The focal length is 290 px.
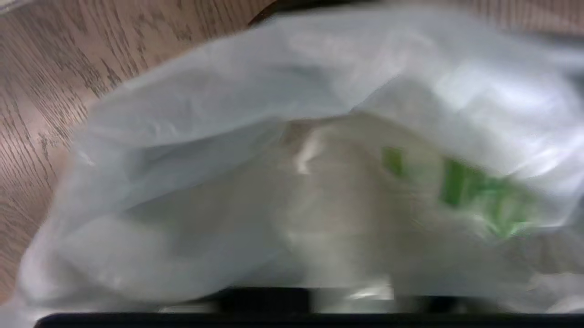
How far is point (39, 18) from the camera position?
327 millimetres

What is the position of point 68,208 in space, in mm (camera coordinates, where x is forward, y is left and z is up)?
(426, 330, -64)

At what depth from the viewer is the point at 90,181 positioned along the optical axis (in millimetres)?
405

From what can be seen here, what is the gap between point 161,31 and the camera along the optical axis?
0.325 meters

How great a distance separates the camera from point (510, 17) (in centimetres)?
31.6

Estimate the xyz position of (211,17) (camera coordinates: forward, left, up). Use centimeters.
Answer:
(31.7, 8.8, 16.0)

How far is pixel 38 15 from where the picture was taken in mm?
326

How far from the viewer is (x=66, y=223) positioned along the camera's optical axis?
42.7cm

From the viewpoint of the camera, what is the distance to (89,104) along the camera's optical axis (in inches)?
14.46

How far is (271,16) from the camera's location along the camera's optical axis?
0.314 meters

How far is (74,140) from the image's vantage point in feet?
1.277
